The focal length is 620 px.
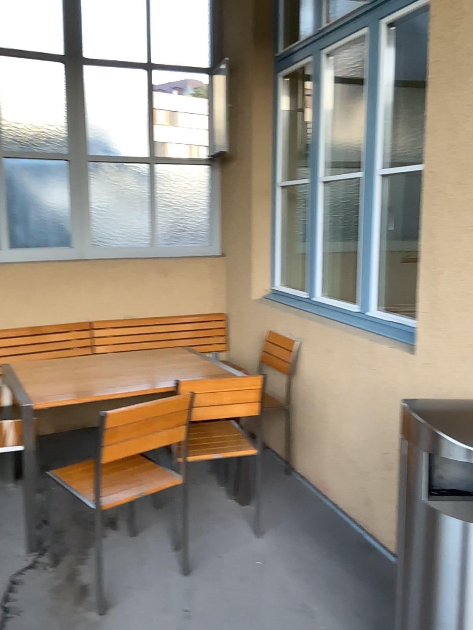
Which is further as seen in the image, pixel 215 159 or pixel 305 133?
pixel 215 159

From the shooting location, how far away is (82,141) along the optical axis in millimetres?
4550

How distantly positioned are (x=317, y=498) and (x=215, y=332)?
176 cm

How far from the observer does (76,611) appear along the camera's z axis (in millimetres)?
2504

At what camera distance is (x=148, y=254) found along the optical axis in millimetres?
4846

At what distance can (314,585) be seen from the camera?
2710 mm

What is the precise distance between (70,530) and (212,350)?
2088 mm

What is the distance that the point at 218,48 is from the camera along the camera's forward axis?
460 centimetres

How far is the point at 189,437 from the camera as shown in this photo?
130 inches

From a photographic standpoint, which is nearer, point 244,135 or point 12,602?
point 12,602

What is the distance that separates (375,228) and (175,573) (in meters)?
1.97

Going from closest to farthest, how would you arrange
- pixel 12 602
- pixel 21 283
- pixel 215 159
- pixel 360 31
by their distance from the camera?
1. pixel 12 602
2. pixel 360 31
3. pixel 21 283
4. pixel 215 159

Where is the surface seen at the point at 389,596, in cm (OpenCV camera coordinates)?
(63, 117, 261)

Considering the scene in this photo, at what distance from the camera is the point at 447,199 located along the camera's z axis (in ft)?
7.94

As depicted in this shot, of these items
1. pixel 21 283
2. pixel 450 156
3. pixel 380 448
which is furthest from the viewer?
pixel 21 283

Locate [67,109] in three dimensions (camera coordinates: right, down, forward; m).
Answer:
(-1.24, -1.51, 4.47)

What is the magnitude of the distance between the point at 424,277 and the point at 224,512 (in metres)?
1.67

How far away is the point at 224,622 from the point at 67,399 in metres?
1.21

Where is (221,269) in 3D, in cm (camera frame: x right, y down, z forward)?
(-12, -37, 496)

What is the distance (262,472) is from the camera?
391cm

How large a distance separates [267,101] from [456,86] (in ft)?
7.03

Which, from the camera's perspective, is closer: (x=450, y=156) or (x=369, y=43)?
(x=450, y=156)

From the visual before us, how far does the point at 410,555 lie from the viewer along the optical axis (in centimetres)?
182
